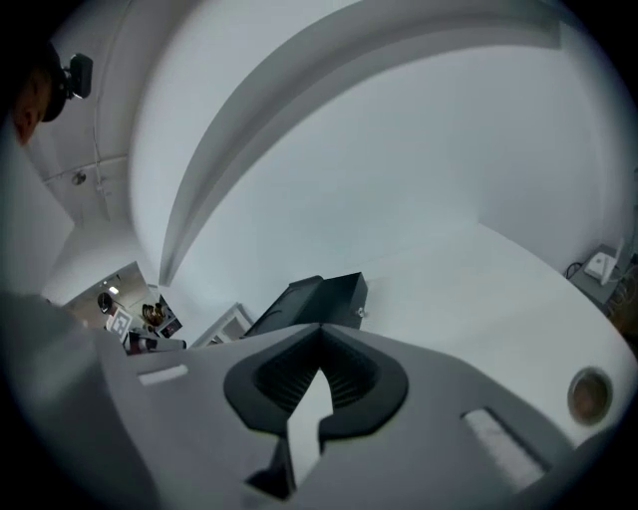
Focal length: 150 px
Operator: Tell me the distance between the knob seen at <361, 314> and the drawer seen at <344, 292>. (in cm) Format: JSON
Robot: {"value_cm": 10.6}
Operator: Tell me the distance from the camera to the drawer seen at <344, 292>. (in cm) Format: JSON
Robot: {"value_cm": 38.9}
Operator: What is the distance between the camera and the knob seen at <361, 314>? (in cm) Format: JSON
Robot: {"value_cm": 28.7}
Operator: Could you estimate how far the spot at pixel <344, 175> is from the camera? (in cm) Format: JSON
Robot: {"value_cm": 42.0}
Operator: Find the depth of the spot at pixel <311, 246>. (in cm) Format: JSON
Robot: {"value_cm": 56.7}
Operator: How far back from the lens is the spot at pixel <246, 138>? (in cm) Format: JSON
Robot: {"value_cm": 47.8}
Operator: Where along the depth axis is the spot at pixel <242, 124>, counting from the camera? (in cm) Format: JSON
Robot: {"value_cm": 43.7}
